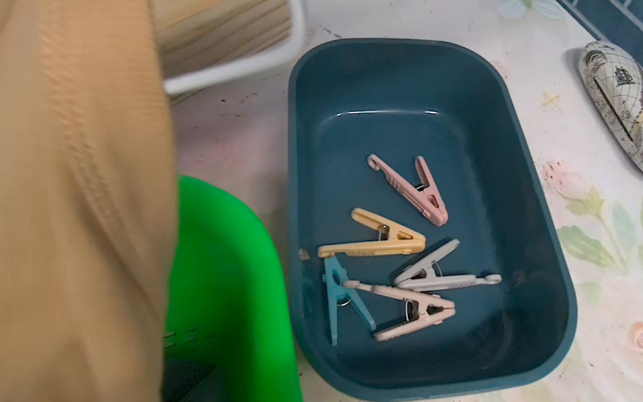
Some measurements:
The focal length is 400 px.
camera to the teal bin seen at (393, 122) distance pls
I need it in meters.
0.344
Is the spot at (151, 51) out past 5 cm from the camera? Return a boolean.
True
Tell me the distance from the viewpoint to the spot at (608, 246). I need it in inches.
11.5
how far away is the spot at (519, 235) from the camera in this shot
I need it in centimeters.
25.3
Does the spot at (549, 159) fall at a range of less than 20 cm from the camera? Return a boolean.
False
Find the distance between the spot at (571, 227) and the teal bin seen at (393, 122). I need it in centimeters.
17.4
